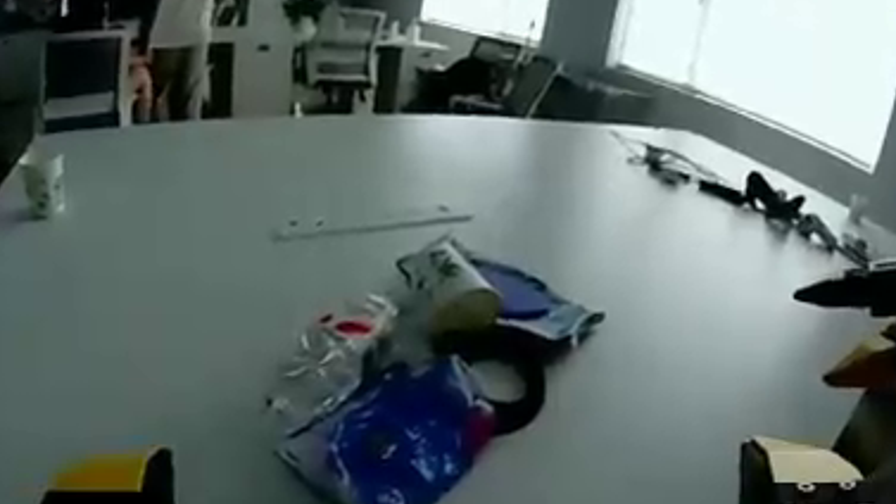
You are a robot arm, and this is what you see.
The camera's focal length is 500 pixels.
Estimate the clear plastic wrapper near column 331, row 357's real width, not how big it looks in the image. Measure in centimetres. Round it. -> 6
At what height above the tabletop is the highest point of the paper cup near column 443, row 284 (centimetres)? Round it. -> 7
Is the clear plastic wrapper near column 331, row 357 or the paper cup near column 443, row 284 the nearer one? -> clear plastic wrapper
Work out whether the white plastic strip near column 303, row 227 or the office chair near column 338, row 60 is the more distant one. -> office chair
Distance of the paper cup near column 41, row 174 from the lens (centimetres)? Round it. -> 51
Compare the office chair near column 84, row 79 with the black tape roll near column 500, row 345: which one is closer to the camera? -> black tape roll
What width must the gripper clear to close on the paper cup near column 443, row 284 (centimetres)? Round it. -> 6
